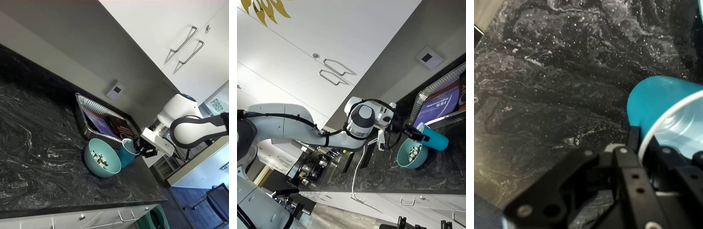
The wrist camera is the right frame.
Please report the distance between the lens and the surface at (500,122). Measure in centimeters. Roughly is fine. 31 cm from the camera.
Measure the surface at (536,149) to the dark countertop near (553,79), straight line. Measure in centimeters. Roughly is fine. It comes to 11 cm.
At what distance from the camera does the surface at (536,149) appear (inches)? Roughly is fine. It's about 13 in away.
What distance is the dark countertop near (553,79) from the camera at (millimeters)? Around 269 mm.
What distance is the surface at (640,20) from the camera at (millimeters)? 222 mm, roughly.
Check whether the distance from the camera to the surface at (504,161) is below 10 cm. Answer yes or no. no
